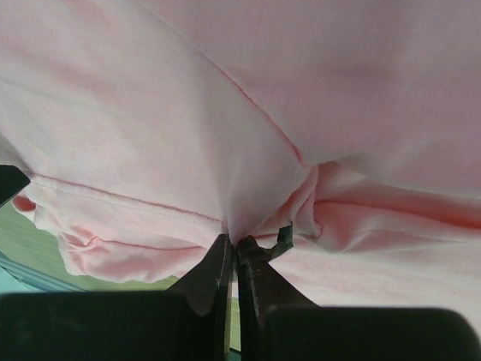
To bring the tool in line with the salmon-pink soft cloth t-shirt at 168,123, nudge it left.
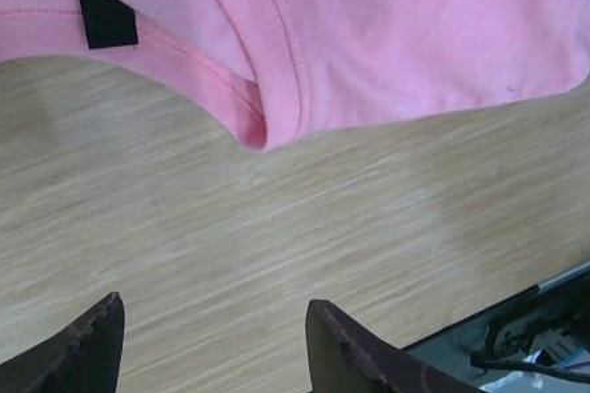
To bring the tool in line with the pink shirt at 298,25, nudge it right.
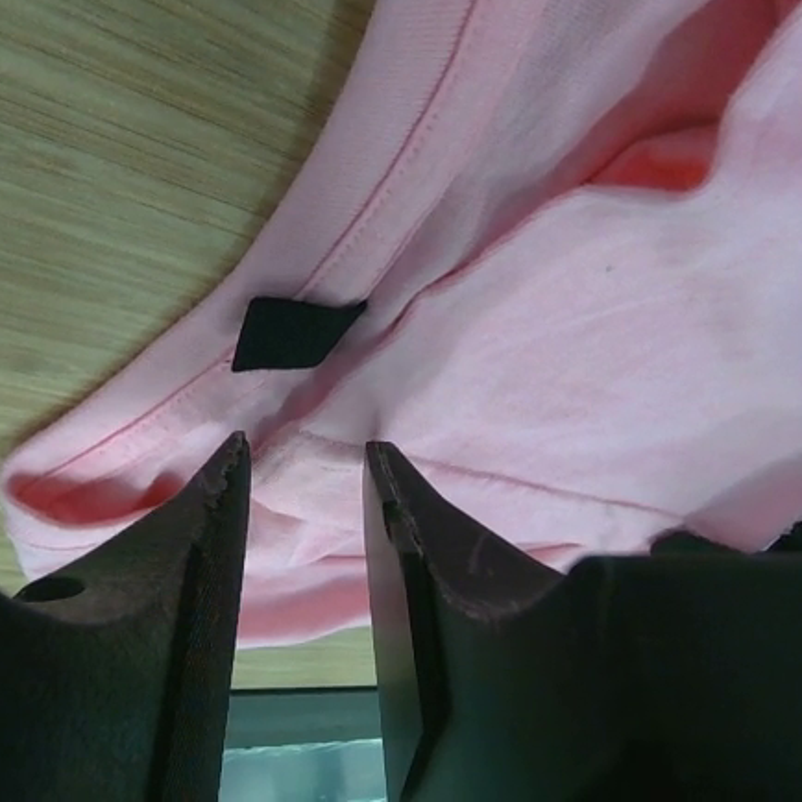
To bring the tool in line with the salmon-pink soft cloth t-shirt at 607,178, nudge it right.
